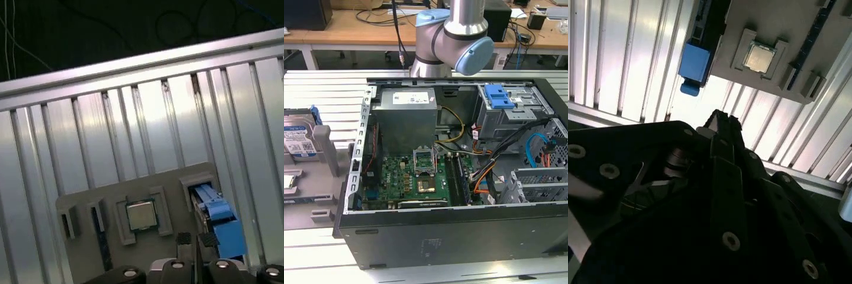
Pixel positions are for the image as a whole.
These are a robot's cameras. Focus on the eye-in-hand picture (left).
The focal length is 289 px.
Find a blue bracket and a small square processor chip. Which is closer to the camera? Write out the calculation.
Blue bracket: pixel (219, 225), depth ~ 21.7 cm
Small square processor chip: pixel (140, 214), depth ~ 35.2 cm
Comparison: 21.7 < 35.2
Closer to the camera: blue bracket
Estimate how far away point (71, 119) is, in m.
0.374
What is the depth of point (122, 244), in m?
0.359
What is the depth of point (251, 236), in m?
0.379
